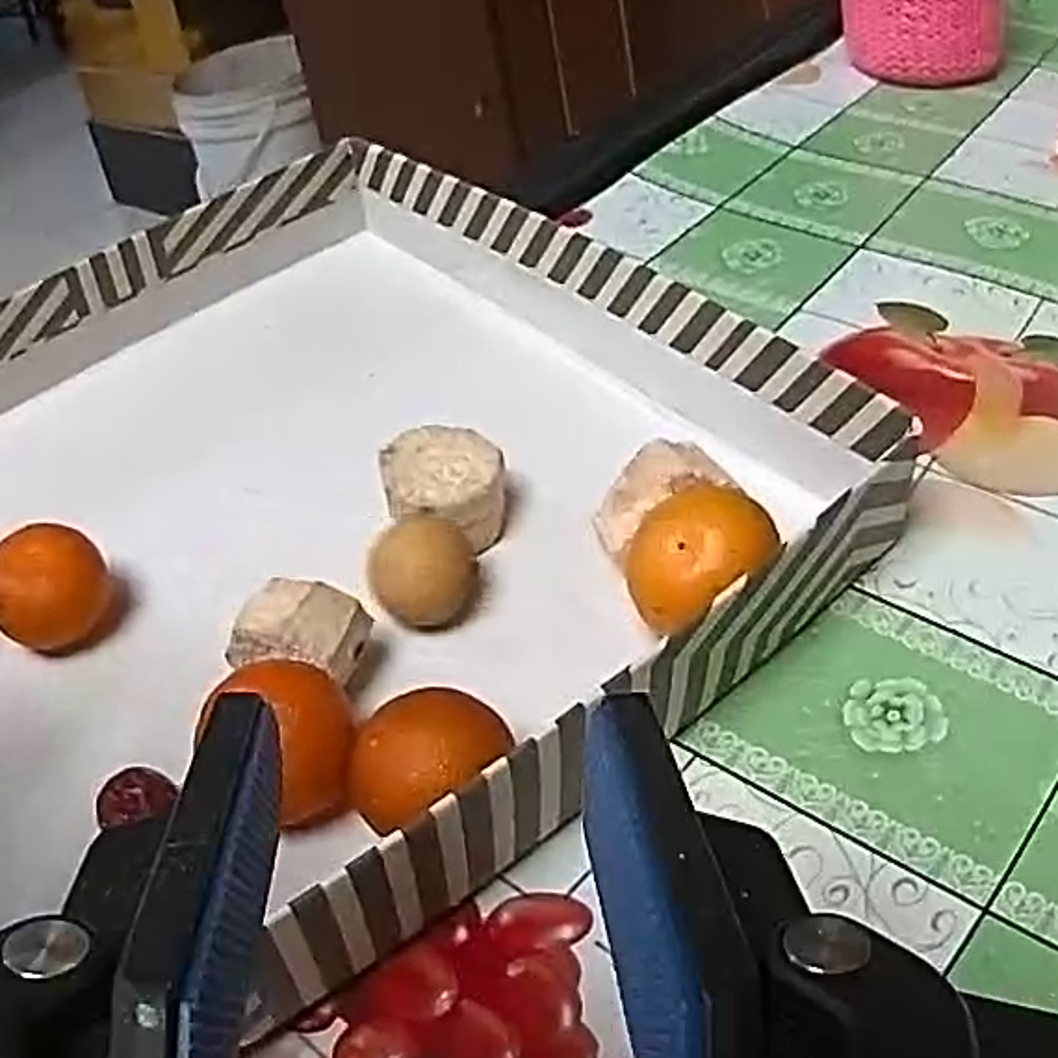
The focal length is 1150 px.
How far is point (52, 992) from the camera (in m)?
0.07
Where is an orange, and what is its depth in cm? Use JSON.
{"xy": [427, 743], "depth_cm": 20.0}
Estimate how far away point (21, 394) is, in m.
0.34
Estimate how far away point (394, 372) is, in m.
0.34
